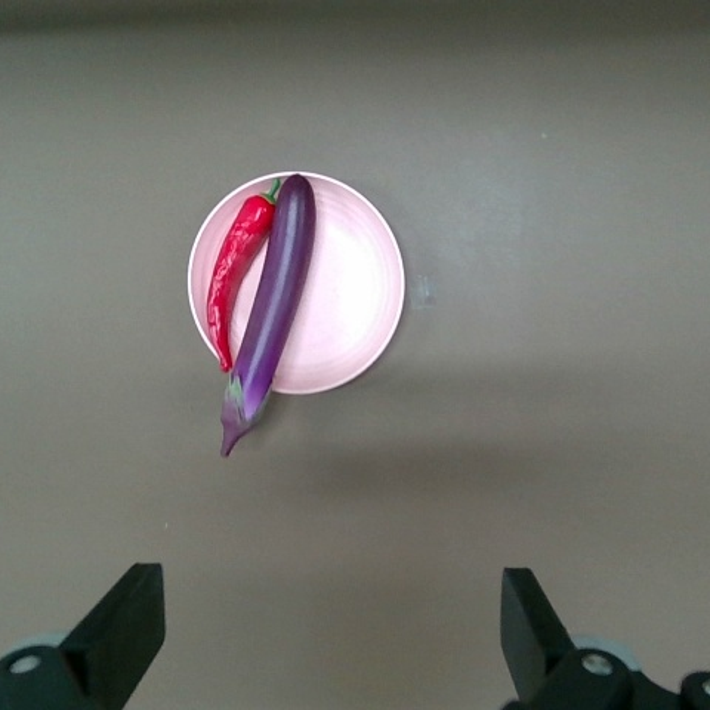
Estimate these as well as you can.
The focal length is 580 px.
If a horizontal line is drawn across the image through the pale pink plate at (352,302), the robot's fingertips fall below it.
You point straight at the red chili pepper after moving 101 mm to the left and 143 mm up.
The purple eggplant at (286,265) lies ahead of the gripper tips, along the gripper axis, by 341 mm.
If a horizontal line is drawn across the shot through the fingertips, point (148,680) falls below it.
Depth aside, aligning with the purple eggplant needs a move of 64 mm to the left and 115 mm up.
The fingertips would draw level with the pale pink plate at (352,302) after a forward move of 376 mm.
